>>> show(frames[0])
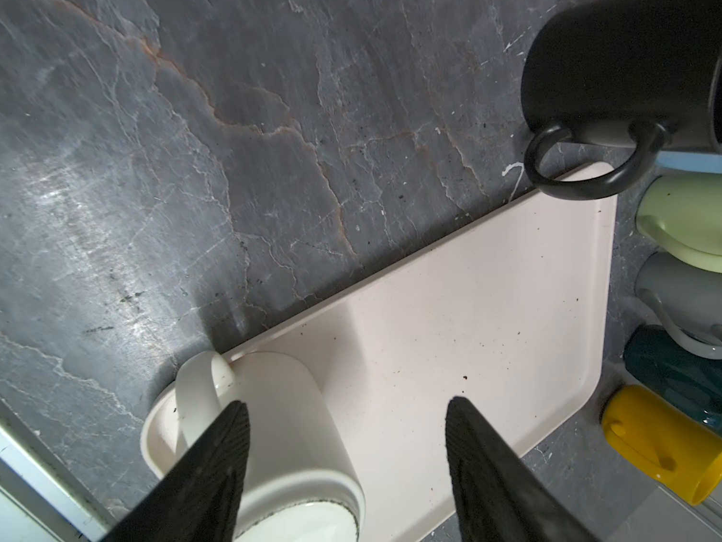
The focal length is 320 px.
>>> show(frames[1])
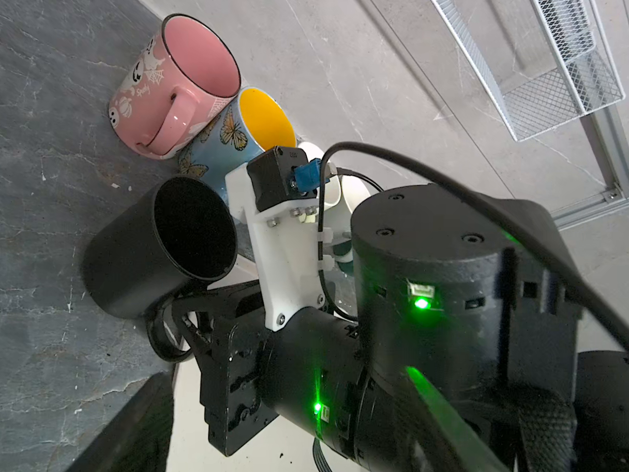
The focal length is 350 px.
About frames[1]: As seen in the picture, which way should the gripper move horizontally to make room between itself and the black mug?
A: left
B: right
B
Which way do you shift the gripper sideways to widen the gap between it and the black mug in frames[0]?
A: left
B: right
A
